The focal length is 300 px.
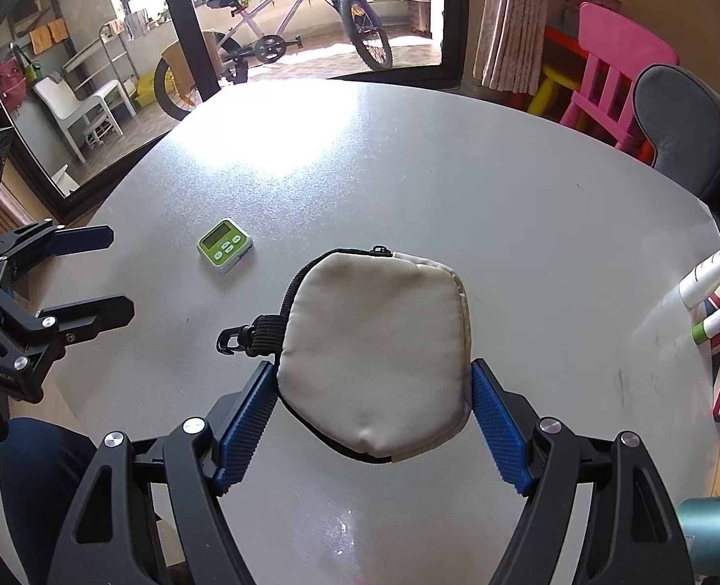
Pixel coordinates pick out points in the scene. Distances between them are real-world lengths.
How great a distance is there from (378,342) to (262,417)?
0.051 metres

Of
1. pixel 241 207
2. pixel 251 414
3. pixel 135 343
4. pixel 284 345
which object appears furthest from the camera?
pixel 241 207

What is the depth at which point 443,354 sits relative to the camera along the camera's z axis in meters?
0.106

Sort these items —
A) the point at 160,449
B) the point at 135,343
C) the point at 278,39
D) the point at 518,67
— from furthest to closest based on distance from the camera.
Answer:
the point at 278,39, the point at 518,67, the point at 135,343, the point at 160,449

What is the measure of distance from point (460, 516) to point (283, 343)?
137 mm

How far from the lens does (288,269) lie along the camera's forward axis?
22.0cm

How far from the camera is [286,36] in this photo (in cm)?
102.4

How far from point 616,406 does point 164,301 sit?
35.7cm

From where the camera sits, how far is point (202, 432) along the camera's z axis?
7.1 centimetres

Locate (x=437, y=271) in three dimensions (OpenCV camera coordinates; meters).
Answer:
(0.031, -0.009, 0.120)

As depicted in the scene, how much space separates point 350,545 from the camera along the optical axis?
12.9 centimetres

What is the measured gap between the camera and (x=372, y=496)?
0.469 ft

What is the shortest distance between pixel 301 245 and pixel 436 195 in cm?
11.9

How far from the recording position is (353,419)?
0.100 metres

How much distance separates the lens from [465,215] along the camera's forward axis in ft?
0.748

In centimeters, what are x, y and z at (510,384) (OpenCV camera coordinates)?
(9.2, 5.7, 16.4)

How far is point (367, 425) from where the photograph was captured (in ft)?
0.323

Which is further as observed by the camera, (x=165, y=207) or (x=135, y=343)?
(x=165, y=207)

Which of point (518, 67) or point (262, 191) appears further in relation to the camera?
point (518, 67)

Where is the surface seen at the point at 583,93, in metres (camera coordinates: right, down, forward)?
(0.742, -0.669, 0.640)

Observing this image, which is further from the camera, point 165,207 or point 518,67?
point 518,67

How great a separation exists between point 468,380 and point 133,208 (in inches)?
15.84

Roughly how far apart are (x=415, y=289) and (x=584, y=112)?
1154 mm
